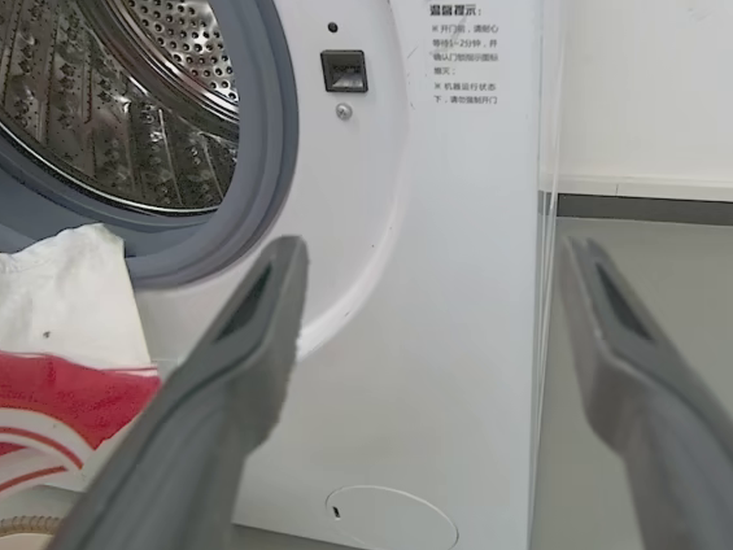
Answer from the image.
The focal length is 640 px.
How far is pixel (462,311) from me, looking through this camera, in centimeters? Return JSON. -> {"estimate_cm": 37.4}
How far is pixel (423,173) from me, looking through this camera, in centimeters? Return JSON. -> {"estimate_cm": 31.9}
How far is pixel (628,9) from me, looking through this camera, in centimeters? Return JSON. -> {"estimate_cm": 77.1}
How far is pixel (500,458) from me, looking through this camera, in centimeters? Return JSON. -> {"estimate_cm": 45.6}
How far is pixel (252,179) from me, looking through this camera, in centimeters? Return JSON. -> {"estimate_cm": 37.5}
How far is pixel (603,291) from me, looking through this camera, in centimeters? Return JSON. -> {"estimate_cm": 9.3}
